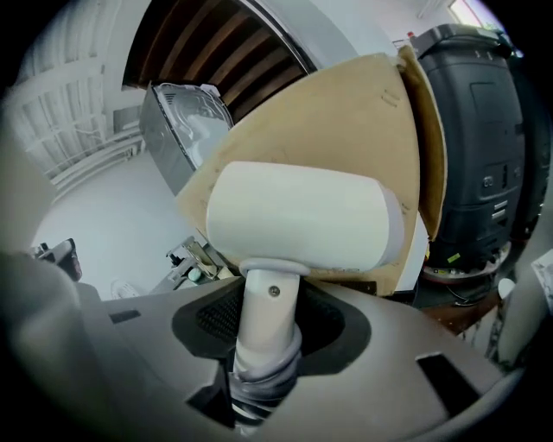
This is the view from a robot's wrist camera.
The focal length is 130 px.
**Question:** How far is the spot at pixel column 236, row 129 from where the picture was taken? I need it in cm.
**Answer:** 13.6 centimetres

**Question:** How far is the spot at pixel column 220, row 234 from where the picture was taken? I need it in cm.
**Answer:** 7.1 centimetres

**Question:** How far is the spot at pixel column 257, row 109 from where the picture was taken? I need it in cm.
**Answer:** 11.5 centimetres

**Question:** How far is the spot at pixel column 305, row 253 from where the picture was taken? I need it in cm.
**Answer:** 7.0 centimetres

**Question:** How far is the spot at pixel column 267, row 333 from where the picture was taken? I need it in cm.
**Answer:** 6.6 centimetres

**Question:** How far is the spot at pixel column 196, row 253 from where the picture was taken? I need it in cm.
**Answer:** 41.2 centimetres

